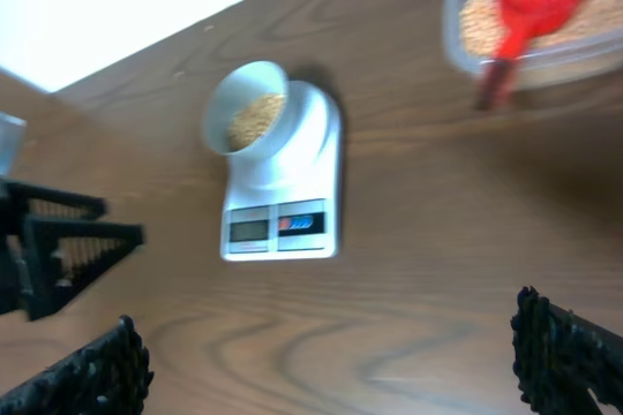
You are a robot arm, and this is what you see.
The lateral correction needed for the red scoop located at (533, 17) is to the right.
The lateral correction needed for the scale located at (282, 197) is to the left.
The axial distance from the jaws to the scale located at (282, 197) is 32.6 cm.
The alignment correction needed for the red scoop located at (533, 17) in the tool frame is 17.1 cm to the right and 8.5 cm up.
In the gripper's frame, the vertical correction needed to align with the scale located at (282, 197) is 10.0 cm down.
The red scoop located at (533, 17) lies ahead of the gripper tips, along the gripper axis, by 26.0 cm.
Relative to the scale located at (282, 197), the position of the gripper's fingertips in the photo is lower.
